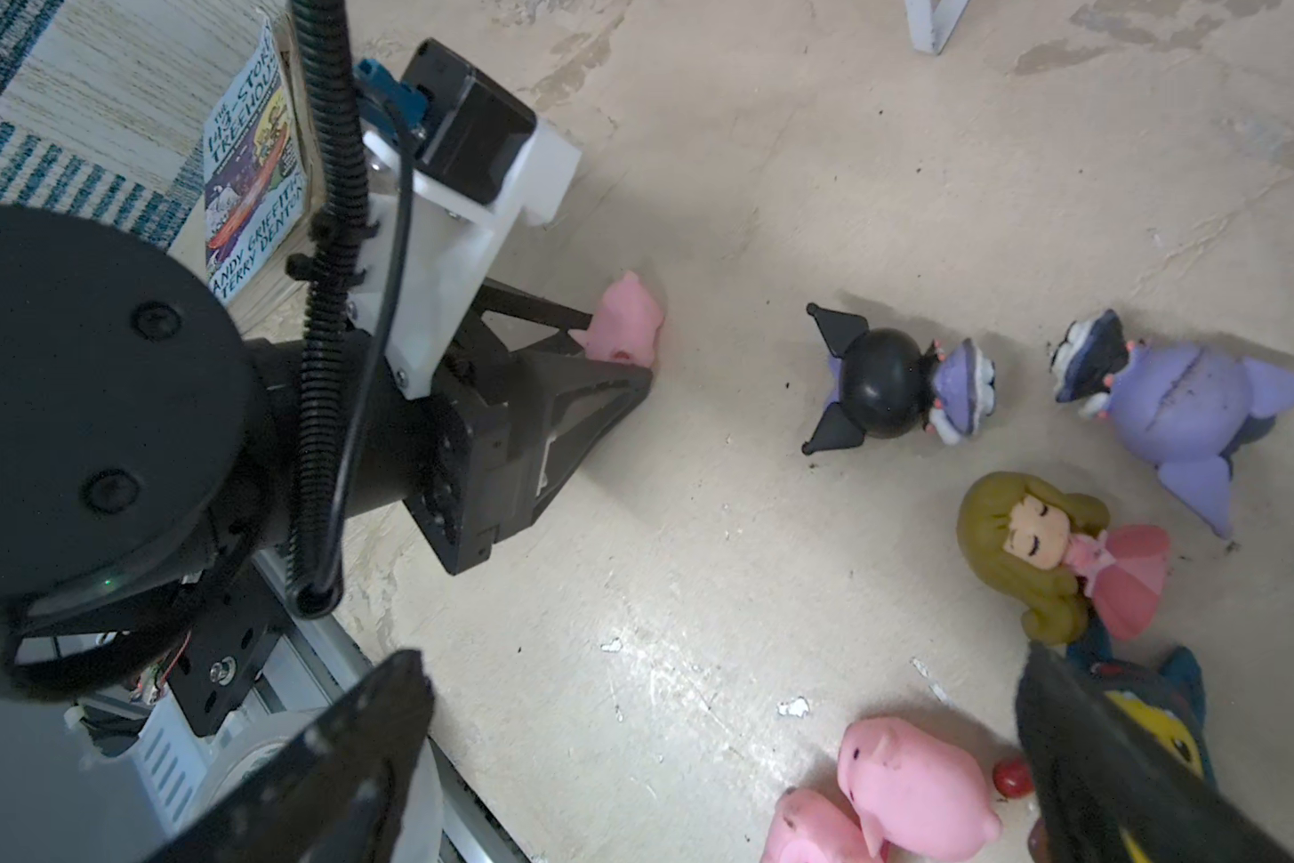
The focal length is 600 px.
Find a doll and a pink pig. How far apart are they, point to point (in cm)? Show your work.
Doll: pixel (1038, 544), depth ~ 17.7 cm
Pink pig: pixel (913, 786), depth ~ 17.9 cm
Gap in the image plane ~ 7.7 cm
Depth gap = 17.9 - 17.7 = 0.2 cm
Straight-line distance = sqrt(gap in the image plane**2 + depth gap**2) = sqrt(7.7**2 + 0.2**2) = 7.7 cm
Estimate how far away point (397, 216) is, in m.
0.15
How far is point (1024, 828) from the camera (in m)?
0.19
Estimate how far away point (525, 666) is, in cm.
26.7
